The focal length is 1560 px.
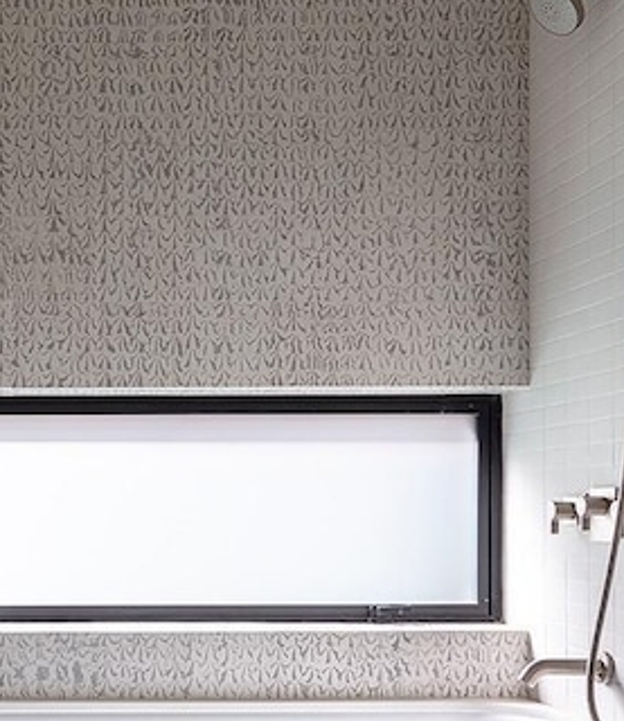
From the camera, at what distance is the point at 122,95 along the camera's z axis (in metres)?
3.43

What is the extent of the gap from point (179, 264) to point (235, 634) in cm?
82

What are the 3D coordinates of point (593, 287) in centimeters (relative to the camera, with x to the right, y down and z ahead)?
(55, -14, 307)

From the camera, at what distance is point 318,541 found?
3593 mm

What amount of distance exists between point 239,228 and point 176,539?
0.73 metres

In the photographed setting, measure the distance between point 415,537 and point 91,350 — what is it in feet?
2.86

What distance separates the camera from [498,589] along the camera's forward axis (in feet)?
11.8

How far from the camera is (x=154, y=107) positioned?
3.44 metres

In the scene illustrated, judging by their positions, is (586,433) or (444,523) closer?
(586,433)

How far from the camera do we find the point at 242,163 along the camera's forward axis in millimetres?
3450

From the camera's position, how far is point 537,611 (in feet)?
11.2

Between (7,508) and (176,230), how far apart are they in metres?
0.75

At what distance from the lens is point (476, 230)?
349cm

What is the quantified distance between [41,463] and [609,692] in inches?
54.6

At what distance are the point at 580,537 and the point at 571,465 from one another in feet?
0.48

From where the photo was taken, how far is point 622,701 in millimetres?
2894

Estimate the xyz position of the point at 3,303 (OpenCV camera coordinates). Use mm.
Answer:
(-671, -125, 3384)

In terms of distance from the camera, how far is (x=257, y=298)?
135 inches

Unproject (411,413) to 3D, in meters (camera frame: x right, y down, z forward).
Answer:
(0.23, 0.12, 3.62)
